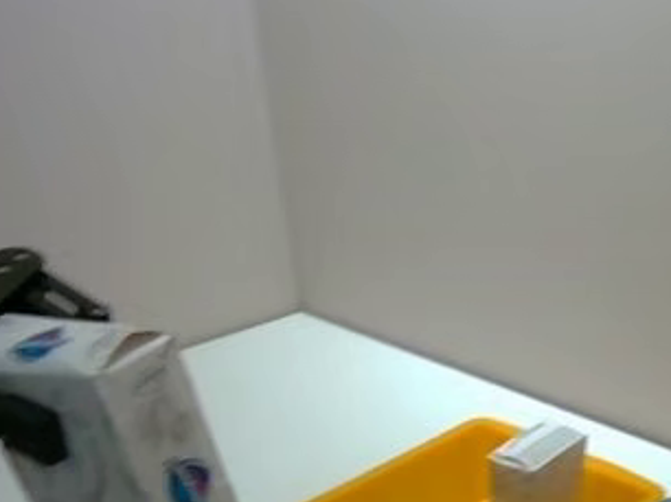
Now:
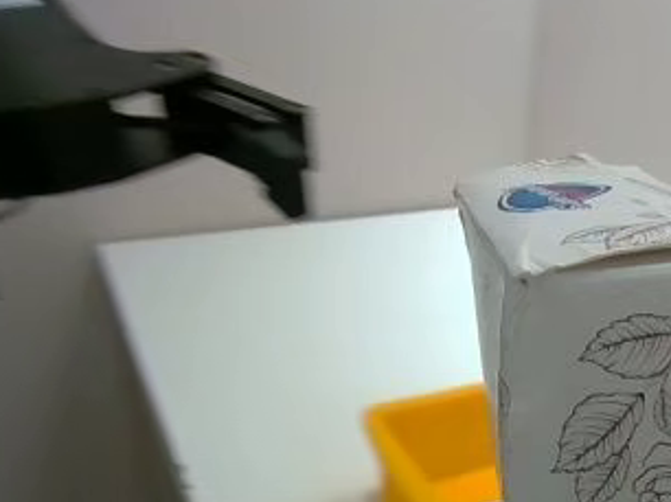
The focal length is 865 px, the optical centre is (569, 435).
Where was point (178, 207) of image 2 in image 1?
out of view
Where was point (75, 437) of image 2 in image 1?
out of view
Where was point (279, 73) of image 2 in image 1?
[14, 235]
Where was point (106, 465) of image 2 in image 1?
out of view
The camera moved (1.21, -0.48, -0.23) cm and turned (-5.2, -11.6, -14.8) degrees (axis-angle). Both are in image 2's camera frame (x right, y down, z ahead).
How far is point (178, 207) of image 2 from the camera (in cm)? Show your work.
In image 1: out of view, so can't triangulate
Estimated depth ≈ 92.5 cm
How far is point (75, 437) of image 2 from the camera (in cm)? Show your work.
In image 1: out of view, so can't triangulate
Estimated depth ≈ 104.5 cm
